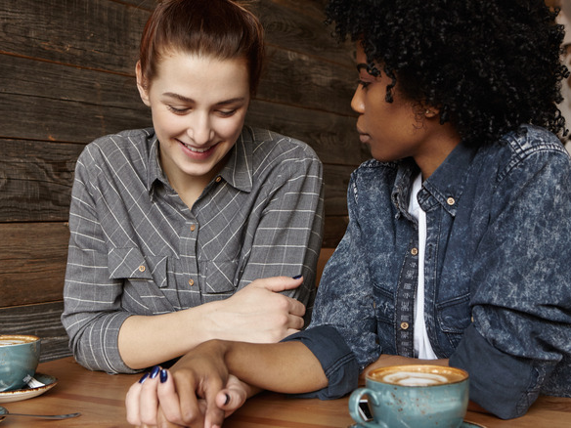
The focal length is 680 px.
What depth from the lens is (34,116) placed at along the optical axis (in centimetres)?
160

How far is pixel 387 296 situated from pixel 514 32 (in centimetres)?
47

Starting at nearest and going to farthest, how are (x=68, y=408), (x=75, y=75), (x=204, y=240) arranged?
(x=68, y=408)
(x=204, y=240)
(x=75, y=75)

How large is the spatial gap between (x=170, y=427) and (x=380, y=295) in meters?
0.52

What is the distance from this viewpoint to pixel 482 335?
0.92m

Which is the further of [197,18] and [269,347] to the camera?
[197,18]

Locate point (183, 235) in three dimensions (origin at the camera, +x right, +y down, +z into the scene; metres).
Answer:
(-0.21, 0.04, 1.40)

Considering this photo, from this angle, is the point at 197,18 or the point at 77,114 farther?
the point at 77,114

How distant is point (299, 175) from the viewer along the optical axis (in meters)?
1.43

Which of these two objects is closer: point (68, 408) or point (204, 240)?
point (68, 408)

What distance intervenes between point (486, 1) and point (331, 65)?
1.64 m

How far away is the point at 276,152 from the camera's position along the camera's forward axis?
148cm

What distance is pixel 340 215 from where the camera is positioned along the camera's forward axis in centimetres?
263

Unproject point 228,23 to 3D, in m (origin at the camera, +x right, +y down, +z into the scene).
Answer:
(-0.11, -0.36, 1.30)

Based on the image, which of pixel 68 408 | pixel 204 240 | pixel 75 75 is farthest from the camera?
pixel 75 75

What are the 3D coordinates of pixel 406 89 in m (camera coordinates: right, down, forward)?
(0.19, -0.20, 1.10)

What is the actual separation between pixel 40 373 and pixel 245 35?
72 cm

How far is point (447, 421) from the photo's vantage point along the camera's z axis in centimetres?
71

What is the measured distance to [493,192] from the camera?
40.4 inches

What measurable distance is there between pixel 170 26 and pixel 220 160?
0.98ft

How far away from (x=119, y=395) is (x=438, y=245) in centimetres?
55

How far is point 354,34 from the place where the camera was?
45.3 inches

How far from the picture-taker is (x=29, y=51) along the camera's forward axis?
158 cm
